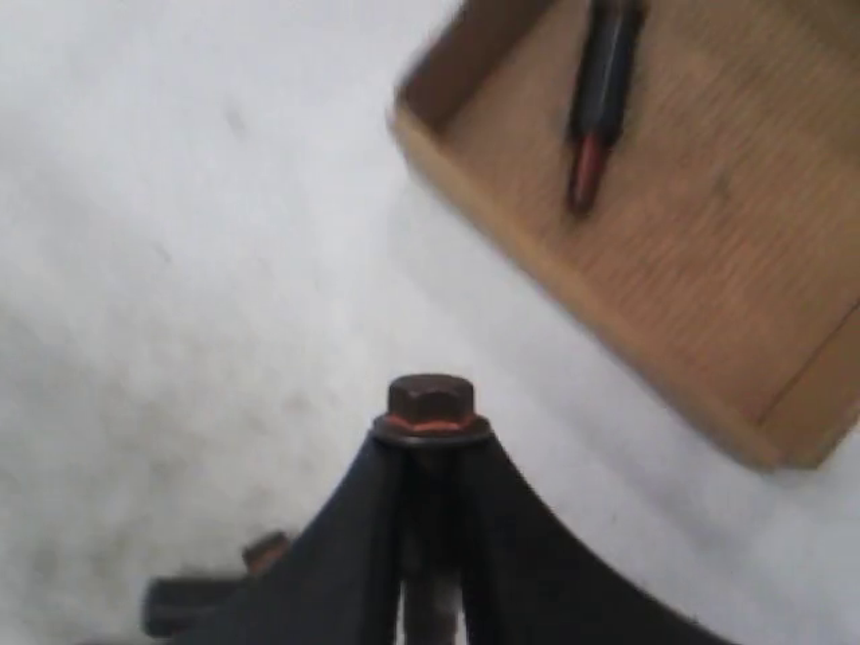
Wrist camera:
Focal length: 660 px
the coppery bolt at (419,397) major axis length - 1.4 cm
farther from lens, the cardboard box or the coppery bolt at (419,397) - the cardboard box
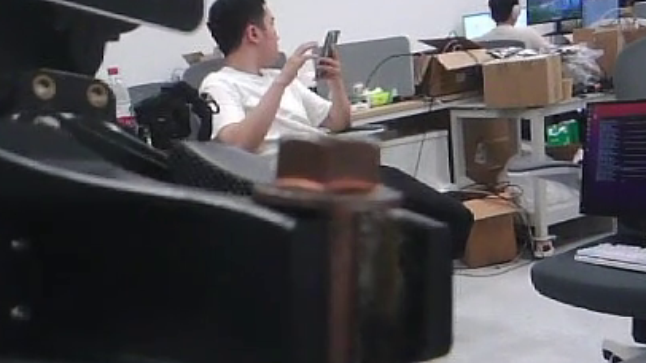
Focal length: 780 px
the box at (524,81) major axis length - 32.7 cm
farther from lens, the sleeve at (231,113) or the box at (524,81) - the box
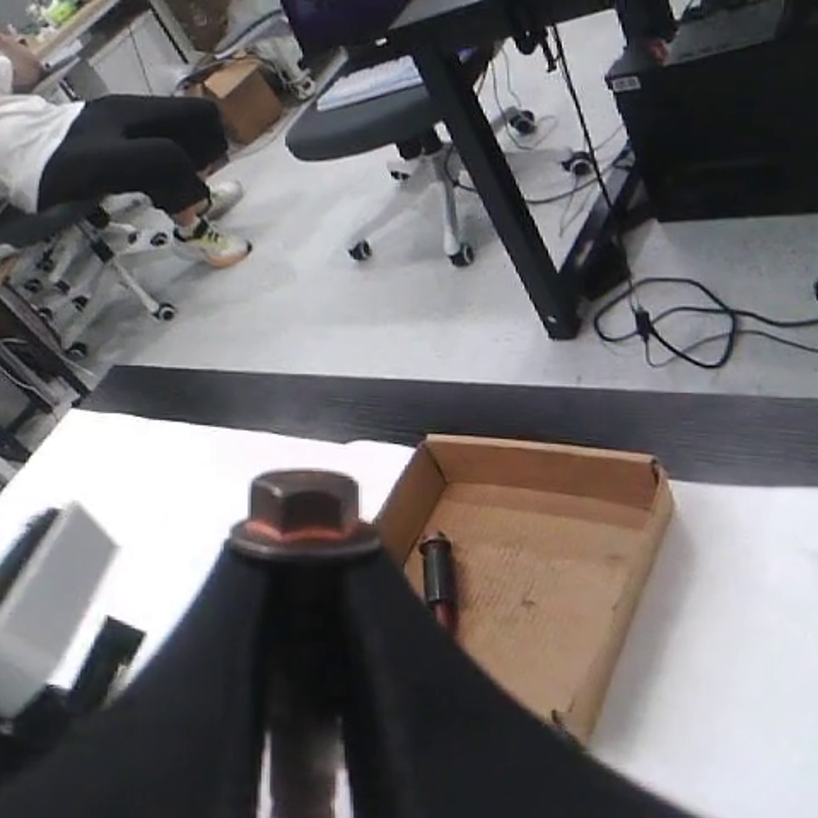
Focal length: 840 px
farther from lens, the coppery bolt at (289,499) or the box at (555,528) - the box
